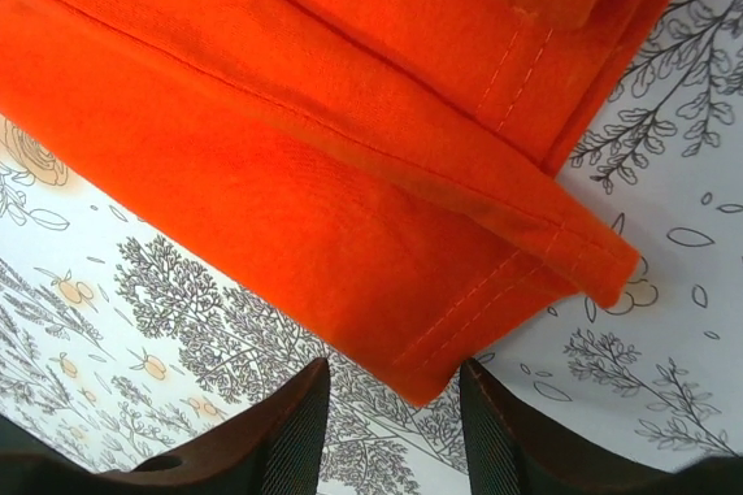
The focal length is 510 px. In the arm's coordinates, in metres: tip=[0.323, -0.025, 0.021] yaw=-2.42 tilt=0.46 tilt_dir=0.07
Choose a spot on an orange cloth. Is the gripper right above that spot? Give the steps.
Orange cloth: pixel (352, 147)
Going straight down, the gripper lands at: (395, 364)
Gap right in the picture ≈ -0.009 m
Gap up in the picture ≈ 0.064 m
Picture right, in the arm's axes = (cos(yaw), sin(yaw)) = (cos(-2.42), sin(-2.42)) = (-0.751, -0.661)
Picture up, in the arm's axes = (-sin(yaw), cos(yaw)) = (0.661, -0.751)
Move = gap right * picture right + gap up * picture up = -0.009 * (-0.751, -0.661) + 0.064 * (0.661, -0.751) = (0.049, -0.042) m
Target = tip + move = (0.323, -0.025) + (0.049, -0.042) = (0.372, -0.067) m
Length of the move = sqrt(0.049^2 + (-0.042)^2) = 0.065 m
Lined up (within 0.02 m)? 0.065 >= 0.02, so no
